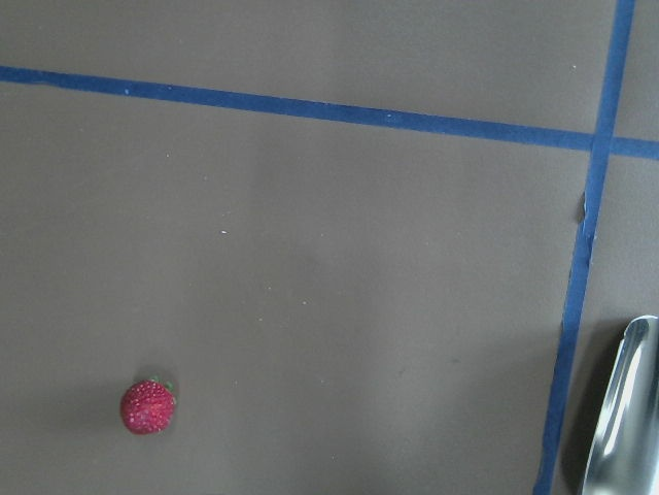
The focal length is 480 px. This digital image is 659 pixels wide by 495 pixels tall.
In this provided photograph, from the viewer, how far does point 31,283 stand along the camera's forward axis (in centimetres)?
30.9

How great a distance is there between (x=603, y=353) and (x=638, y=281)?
4.6cm

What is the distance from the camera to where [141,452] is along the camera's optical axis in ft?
1.009

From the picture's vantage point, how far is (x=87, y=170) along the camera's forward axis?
302 mm

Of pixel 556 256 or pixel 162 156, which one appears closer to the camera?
pixel 556 256

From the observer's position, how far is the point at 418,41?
0.911 feet

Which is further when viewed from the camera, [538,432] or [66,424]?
[66,424]

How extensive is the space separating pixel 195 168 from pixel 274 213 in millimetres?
57

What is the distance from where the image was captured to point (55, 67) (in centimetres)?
30.0

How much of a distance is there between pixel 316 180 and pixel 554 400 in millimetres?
192

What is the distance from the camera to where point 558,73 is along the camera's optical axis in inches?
10.67

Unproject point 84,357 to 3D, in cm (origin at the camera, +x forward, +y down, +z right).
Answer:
(30.8, 7.2, -15.9)

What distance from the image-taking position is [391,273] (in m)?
0.286

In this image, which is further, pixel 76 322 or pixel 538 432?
pixel 76 322

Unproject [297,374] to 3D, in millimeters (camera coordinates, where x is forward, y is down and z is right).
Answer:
(295, 80, -21)

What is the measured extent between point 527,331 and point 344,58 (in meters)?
0.194

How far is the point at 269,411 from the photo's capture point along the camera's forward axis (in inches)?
11.73

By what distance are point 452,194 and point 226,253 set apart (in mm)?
142

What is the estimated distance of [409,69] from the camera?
27.9 centimetres

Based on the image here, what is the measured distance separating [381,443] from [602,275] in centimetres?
16.4

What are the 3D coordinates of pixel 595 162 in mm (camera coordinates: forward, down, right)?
(271, -48, 151)
